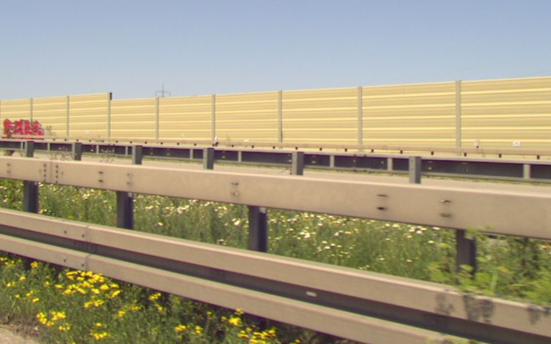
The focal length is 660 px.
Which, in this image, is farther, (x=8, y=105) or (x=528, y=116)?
(x=8, y=105)

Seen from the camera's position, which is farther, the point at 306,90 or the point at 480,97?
the point at 306,90

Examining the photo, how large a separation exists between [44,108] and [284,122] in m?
23.4

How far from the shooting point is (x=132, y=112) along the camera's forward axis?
4303 centimetres

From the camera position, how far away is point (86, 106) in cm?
4622

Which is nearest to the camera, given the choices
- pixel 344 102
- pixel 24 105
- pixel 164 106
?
pixel 344 102

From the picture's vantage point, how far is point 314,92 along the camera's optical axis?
3374 cm

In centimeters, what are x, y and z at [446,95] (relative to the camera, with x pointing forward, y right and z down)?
(2927, 747, -331)

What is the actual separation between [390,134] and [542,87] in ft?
23.3

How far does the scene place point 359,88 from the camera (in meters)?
32.0

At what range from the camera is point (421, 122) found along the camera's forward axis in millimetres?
30057

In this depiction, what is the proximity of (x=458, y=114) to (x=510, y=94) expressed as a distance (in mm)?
2349

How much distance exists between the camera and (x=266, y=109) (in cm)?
3582

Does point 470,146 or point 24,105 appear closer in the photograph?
point 470,146

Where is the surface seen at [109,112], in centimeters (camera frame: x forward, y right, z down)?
(4455, -1127, -397)

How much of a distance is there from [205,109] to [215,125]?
1268 mm

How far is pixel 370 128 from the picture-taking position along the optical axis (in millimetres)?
31726

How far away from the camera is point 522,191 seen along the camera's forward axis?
2856 mm

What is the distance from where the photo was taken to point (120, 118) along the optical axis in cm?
4377

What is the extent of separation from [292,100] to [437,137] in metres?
8.32

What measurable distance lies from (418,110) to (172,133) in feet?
54.4

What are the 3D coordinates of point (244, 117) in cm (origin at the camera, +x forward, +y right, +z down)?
(3675, -173, -301)

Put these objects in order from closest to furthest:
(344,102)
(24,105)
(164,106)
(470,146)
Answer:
(470,146) < (344,102) < (164,106) < (24,105)
